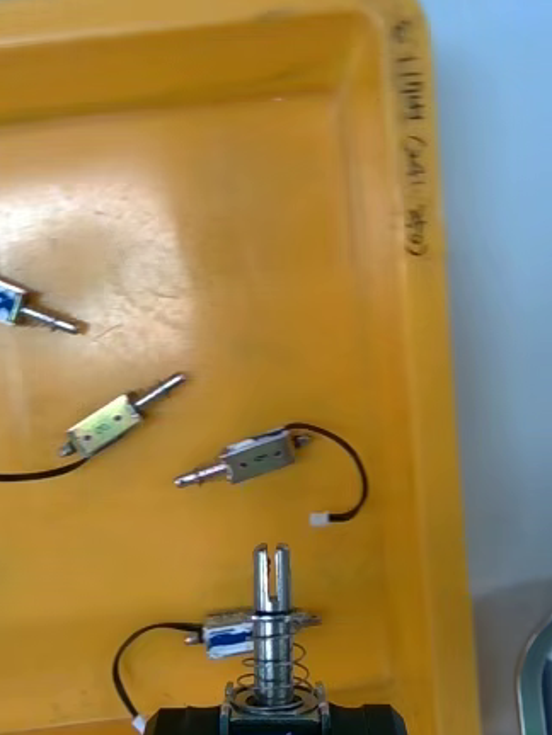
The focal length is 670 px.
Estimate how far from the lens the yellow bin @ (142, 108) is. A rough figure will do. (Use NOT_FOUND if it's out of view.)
28cm.
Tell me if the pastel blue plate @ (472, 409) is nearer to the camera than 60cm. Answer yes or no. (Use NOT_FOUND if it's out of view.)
NOT_FOUND
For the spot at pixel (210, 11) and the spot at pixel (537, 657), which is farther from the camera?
The spot at pixel (537, 657).
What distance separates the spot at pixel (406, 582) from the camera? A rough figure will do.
27cm.
